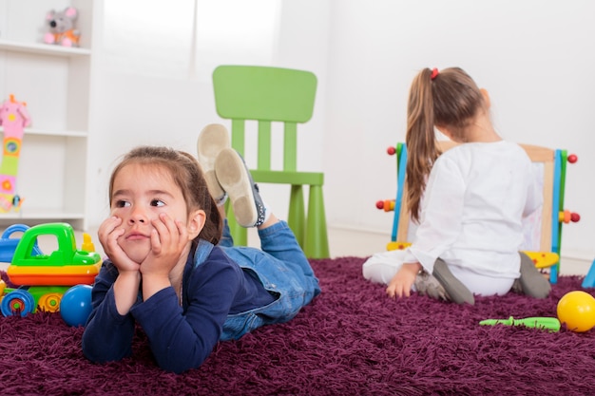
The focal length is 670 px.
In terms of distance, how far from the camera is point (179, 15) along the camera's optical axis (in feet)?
11.1

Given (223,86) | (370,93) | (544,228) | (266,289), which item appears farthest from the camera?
(370,93)

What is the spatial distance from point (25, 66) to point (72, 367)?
2.42m

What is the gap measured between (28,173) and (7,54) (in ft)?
1.72

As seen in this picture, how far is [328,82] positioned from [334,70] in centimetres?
8

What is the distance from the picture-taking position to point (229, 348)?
3.31 ft

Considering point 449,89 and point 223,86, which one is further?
point 223,86

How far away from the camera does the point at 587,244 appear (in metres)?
2.55

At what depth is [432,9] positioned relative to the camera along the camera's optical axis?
322cm

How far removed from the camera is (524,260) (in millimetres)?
1664

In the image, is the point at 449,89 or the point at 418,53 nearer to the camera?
the point at 449,89

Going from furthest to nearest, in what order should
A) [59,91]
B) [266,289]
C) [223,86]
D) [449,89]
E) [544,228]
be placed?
[59,91]
[223,86]
[544,228]
[449,89]
[266,289]

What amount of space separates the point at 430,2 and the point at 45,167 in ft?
6.44

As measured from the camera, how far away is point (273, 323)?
1.18m

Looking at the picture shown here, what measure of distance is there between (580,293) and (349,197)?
2.54 metres

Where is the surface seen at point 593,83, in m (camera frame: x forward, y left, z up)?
(2.52, -1.11, 0.43)

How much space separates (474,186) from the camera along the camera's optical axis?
153 centimetres

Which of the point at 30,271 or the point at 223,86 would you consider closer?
the point at 30,271

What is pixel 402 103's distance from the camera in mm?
3385

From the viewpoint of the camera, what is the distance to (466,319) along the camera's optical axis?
4.19 ft

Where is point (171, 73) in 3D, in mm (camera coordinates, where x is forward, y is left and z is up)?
(3430, 640, 633)

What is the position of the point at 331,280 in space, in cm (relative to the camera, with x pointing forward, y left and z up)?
(169, -8, -21)

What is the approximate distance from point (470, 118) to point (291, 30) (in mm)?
2360
